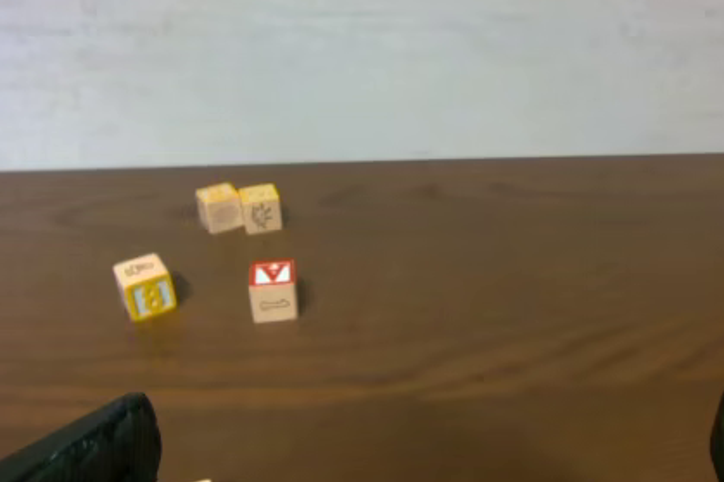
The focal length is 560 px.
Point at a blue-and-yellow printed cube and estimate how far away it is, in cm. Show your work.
Pixel: (140, 287)
Endpoints: (137, 258), (157, 315)
Size in the image = sqrt((157 - 137)^2 + (315 - 258)^2) = 60 px
Physical size ≈ 4.1 cm
Depth = focal length * physical size / size in the image = 560 * 4.1 / 60 = 38.3 cm
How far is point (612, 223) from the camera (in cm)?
50.5
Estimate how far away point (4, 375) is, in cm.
32.8
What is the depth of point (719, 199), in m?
0.553
